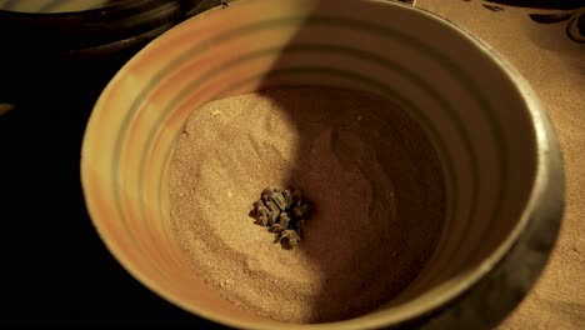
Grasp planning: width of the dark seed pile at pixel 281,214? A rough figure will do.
Approx. 3 cm.
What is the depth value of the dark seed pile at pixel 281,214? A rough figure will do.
Approx. 34 cm.
